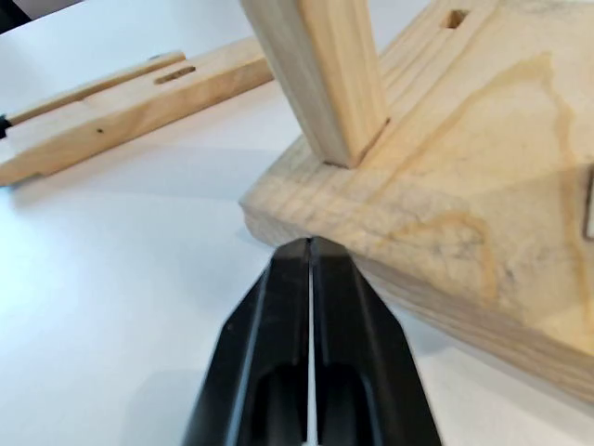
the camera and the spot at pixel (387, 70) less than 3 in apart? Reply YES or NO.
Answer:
NO
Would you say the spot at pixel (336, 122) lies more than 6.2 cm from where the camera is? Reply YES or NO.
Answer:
YES
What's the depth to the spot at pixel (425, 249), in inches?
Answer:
3.4 in
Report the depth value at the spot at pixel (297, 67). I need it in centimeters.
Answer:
8.9 cm
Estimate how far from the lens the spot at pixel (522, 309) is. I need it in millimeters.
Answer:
74 mm
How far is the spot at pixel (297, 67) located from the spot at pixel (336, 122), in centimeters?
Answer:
2.1 cm
